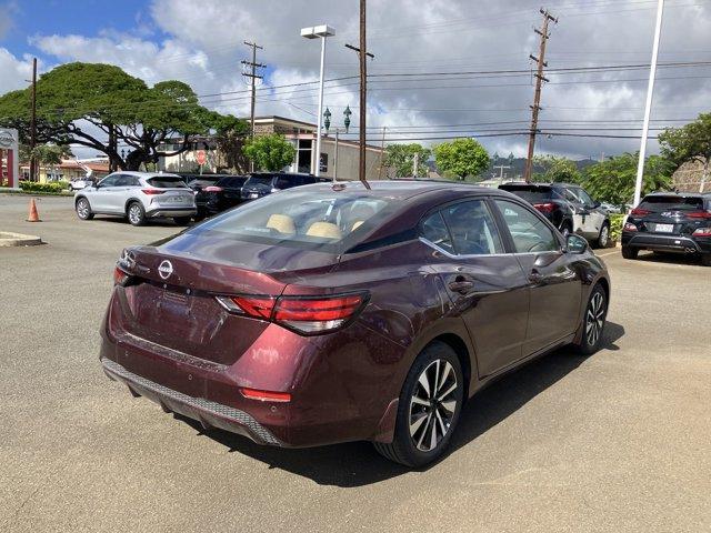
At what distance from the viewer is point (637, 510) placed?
3047 mm

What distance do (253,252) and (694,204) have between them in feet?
41.1

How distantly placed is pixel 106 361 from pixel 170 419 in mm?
639

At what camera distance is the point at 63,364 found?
482 centimetres

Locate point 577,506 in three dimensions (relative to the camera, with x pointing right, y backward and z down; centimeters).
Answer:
(112, -306, 122)

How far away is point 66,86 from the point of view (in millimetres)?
56031

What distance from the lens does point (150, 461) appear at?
3361mm

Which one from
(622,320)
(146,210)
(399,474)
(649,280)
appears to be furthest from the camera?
(146,210)

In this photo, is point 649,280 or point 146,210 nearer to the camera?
point 649,280

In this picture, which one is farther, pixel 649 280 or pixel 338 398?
pixel 649 280

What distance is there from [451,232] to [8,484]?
2804 millimetres

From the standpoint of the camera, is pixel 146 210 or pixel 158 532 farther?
pixel 146 210

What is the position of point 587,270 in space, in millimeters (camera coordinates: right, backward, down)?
(2033, -5301, 34)

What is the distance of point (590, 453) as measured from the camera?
3.65 meters

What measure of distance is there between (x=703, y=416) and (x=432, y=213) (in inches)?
99.4

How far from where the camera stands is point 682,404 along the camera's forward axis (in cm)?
453

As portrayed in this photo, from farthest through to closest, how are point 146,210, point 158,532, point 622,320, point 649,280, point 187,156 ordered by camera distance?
1. point 187,156
2. point 146,210
3. point 649,280
4. point 622,320
5. point 158,532

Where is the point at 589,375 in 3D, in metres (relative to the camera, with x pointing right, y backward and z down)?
(1.98, -5.11, 0.93)

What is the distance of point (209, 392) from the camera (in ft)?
9.64

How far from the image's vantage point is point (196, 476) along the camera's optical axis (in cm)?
322

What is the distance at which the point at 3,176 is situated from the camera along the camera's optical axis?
4197 cm

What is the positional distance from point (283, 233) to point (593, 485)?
2207mm

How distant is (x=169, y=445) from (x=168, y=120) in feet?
183
